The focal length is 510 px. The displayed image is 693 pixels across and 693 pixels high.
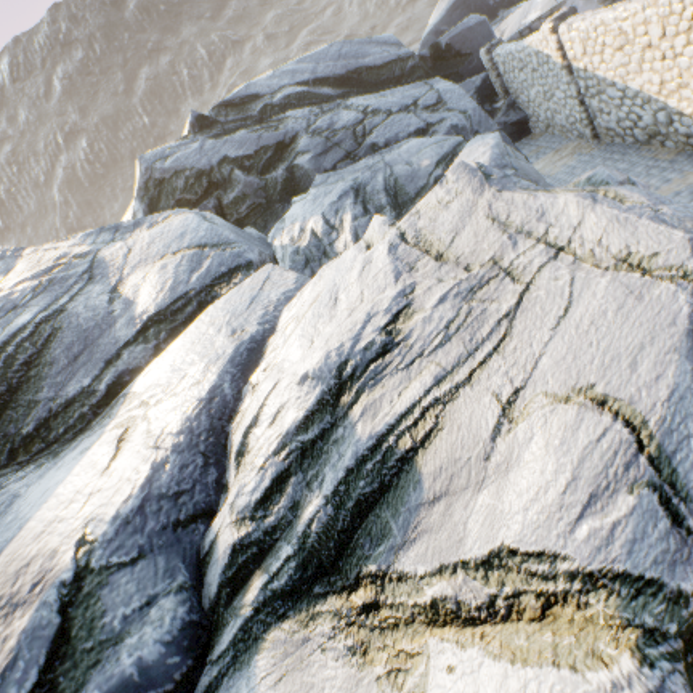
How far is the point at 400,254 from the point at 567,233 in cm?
163

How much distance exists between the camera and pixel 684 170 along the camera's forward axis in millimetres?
10109

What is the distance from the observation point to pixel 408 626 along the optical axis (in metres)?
2.99

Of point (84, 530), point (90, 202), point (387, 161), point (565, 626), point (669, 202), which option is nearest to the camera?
point (565, 626)

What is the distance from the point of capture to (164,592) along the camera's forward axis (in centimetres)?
417

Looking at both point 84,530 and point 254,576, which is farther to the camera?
point 84,530

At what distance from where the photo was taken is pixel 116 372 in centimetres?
869

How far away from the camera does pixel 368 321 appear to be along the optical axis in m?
4.44

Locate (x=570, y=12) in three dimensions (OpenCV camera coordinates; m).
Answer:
(5.42, -8.03, 13.00)

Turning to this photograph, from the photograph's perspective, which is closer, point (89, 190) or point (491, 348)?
point (491, 348)

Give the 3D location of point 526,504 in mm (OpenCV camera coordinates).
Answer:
(972, 855, 2699)

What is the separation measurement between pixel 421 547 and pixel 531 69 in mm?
16982

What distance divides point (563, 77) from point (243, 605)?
1493 centimetres

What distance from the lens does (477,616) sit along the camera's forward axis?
270 cm

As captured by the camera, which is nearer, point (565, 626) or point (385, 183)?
point (565, 626)

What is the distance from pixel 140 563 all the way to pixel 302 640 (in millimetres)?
1873

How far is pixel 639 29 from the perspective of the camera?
400 inches

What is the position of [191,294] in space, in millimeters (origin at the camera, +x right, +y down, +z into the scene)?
(-2809, -919, 9442)

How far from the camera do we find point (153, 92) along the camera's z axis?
80.7 meters

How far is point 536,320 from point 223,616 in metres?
3.35

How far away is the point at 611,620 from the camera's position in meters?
2.16

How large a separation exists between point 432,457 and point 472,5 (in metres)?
29.7

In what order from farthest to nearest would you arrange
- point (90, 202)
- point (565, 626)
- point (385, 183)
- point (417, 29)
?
point (90, 202)
point (417, 29)
point (385, 183)
point (565, 626)
